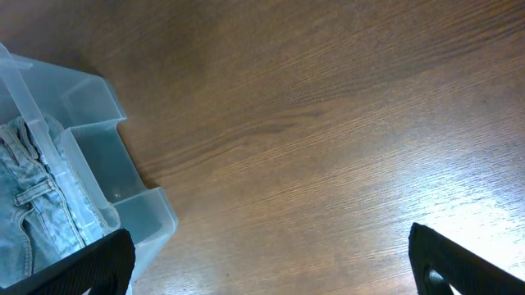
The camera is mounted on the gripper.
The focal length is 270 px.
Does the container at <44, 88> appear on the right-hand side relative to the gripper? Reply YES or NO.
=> NO
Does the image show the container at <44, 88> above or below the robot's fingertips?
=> above
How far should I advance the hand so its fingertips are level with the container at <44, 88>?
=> 22.7 centimeters
